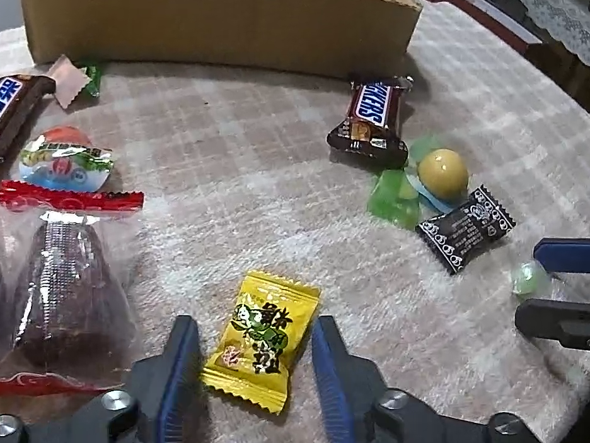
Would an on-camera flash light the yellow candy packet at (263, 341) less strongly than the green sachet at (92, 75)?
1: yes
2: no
2: no

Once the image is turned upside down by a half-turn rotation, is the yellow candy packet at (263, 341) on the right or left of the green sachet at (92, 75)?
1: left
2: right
1: left

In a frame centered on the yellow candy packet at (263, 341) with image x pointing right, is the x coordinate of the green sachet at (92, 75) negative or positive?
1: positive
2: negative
2: negative

